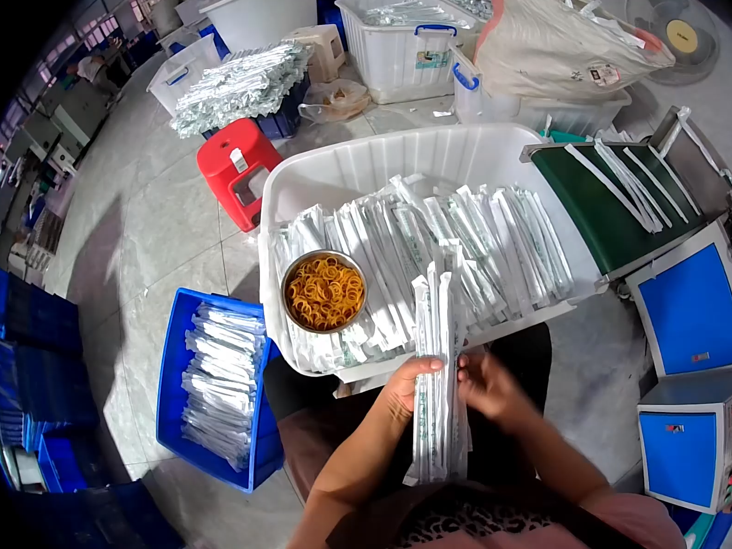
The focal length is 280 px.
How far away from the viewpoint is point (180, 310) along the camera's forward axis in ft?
2.539

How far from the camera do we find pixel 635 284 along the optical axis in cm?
67.0

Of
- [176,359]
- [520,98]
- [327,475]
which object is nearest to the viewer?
[327,475]

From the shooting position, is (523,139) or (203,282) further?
(203,282)

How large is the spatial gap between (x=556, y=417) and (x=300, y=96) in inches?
67.18

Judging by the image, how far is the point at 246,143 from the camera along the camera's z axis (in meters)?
0.816

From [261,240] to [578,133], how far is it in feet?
3.804

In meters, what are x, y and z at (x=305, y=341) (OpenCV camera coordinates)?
(-0.107, 0.114, 0.476)

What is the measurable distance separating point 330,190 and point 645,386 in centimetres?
135.4

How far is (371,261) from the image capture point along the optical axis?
522mm

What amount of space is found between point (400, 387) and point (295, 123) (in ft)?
4.318

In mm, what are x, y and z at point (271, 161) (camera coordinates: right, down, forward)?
(-349, -410, 931)

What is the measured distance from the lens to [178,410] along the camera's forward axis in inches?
28.84

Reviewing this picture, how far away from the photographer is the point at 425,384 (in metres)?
0.326

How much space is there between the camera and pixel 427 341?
1.131 feet

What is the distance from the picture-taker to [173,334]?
29.29 inches

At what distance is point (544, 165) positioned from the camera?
505 mm

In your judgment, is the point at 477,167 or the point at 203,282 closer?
the point at 477,167

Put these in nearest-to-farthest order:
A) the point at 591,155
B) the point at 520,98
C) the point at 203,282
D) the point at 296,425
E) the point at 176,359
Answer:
the point at 296,425 < the point at 591,155 < the point at 520,98 < the point at 176,359 < the point at 203,282

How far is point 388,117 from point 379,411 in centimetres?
126.3

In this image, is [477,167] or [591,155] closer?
[591,155]

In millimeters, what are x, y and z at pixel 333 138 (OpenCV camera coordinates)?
(-165, -628, 1203)

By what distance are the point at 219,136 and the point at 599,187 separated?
48.35 inches
